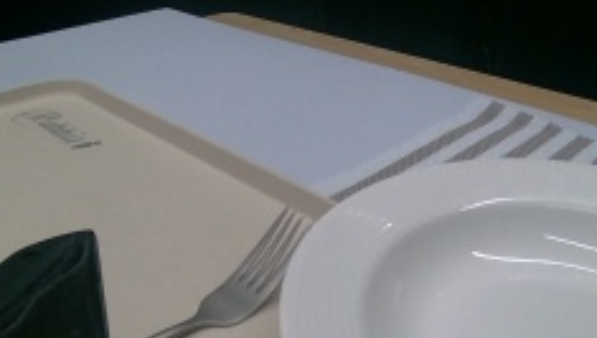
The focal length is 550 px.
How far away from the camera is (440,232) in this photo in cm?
24.3

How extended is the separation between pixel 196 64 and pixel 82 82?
11.6 centimetres

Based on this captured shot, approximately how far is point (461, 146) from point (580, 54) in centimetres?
156.6

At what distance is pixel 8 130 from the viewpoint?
0.42 meters

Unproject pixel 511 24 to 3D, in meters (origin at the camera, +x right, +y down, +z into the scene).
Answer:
(0.693, -0.467, 1.811)

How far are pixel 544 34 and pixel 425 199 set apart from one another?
1.72 metres

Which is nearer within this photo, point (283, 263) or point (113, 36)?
point (283, 263)

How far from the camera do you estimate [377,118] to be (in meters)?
0.42

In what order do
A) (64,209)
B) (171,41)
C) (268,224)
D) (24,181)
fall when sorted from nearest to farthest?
(268,224)
(64,209)
(24,181)
(171,41)

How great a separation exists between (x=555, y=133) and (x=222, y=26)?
423 millimetres

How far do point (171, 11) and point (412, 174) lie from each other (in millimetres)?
577

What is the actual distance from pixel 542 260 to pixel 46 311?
0.730ft

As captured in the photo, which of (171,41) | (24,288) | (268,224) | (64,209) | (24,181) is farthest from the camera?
(171,41)

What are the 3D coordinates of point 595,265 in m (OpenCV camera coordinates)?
(0.129, 0.042, 0.233)

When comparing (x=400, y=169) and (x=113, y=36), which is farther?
(x=113, y=36)

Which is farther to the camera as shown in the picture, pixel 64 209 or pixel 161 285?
pixel 64 209

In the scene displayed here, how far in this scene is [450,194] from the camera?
25.6 cm

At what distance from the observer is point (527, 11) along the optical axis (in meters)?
1.77

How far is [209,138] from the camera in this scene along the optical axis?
362 mm

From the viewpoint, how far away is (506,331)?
0.685 feet

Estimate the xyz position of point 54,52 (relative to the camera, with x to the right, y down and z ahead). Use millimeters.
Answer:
(-255, -121, 596)

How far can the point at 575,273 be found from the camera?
0.23m

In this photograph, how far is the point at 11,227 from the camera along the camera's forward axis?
0.30m
